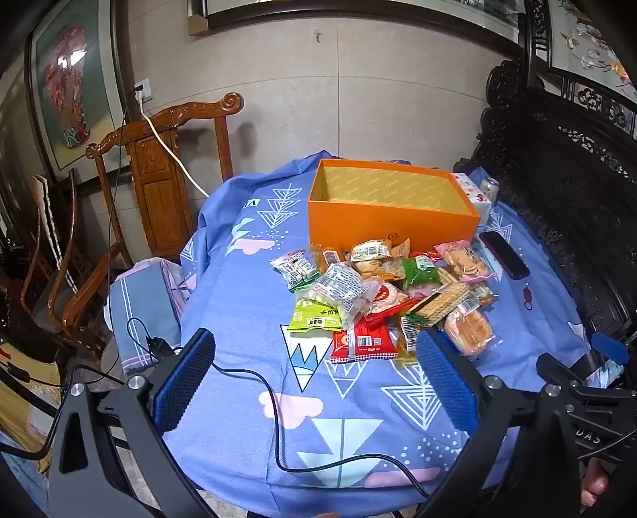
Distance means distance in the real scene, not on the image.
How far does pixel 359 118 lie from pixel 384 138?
10.5cm

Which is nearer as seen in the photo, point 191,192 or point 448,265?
point 448,265

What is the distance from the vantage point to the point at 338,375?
12.34 inches

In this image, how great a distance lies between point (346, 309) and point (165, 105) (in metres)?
0.850

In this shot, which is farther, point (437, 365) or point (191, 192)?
point (191, 192)

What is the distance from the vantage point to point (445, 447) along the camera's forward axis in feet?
0.717

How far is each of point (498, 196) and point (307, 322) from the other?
71.6cm

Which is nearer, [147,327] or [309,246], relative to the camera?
[309,246]

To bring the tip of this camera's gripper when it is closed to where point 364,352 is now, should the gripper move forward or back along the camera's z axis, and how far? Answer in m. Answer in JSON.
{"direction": "forward", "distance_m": 0.192}

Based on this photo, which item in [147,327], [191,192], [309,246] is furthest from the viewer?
[191,192]

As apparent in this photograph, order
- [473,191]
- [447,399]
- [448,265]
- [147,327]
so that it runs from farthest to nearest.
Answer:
[147,327], [473,191], [448,265], [447,399]

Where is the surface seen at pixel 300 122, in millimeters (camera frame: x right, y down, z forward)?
(-44, -425, 659)

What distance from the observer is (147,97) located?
545mm

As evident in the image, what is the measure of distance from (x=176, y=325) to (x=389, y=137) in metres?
0.853

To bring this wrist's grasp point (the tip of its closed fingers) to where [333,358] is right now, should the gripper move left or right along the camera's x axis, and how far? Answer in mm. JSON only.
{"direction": "right", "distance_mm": 25}

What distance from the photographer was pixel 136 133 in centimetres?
53.2

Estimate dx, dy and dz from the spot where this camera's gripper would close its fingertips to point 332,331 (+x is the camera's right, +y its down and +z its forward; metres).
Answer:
(0.027, 0.071, 0.235)

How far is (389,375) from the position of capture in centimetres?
30.6

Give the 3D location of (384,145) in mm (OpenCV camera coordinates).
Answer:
(221, -372, 693)

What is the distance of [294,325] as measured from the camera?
35.7cm

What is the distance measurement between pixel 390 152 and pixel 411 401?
0.702 metres

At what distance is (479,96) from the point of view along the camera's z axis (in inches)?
20.34

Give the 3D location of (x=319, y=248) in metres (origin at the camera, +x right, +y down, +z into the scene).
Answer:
(0.008, -0.026, 0.445)

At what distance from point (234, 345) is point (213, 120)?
0.688 metres

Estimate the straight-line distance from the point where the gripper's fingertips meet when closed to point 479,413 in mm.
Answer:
94

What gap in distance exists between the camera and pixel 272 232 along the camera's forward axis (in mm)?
548

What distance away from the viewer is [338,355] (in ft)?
1.061
